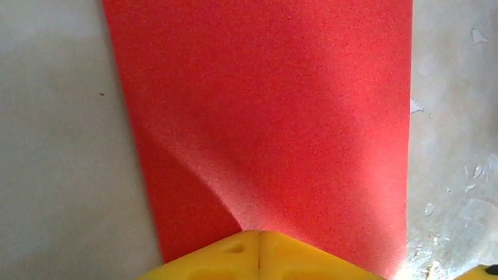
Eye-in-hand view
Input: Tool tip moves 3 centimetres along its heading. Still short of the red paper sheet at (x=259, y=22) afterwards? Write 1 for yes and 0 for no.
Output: 0
